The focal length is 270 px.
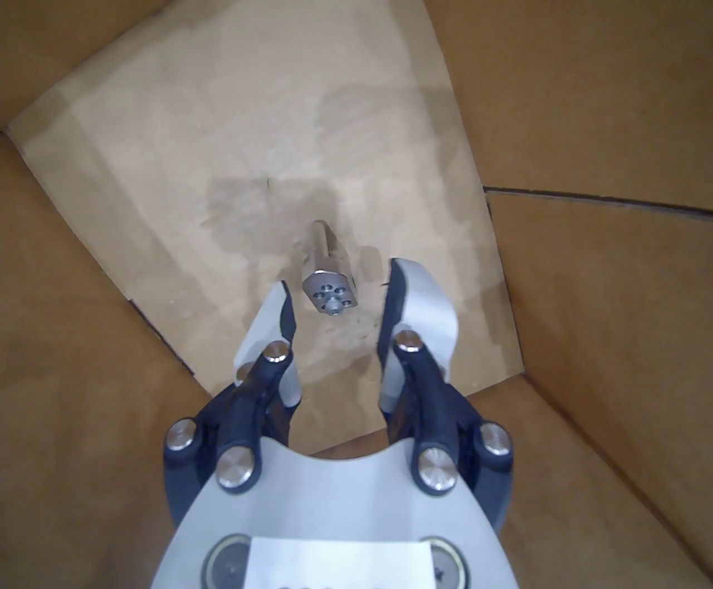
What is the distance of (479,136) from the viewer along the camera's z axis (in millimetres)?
127

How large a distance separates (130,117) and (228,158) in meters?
0.050

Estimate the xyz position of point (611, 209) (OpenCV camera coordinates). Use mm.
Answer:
(87, -24, 79)

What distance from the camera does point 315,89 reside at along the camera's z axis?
0.405 ft

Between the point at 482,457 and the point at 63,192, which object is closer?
the point at 482,457

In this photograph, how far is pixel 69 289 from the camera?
12.7cm

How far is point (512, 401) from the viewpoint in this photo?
18.9 centimetres

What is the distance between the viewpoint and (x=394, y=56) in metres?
0.120

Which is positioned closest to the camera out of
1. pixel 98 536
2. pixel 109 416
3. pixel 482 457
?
pixel 482 457

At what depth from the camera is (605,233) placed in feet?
0.281

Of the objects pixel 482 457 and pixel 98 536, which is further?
pixel 98 536

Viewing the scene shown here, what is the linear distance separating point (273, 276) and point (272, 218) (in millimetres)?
34

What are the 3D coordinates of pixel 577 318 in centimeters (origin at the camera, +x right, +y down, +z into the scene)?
(11.1, 1.7, 11.9)

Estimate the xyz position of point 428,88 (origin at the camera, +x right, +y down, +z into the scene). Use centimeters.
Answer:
(4.1, -9.7, 12.7)

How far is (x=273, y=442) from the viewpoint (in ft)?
0.209

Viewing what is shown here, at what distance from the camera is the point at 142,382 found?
146 mm

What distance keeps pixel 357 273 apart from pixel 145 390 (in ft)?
0.456

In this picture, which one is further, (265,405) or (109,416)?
(109,416)

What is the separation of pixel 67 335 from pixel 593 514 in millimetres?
275

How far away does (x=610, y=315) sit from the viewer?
0.099 meters

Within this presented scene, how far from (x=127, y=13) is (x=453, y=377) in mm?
278

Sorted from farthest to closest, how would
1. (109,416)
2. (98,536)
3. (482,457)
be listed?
(109,416)
(98,536)
(482,457)

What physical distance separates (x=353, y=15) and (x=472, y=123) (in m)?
0.075
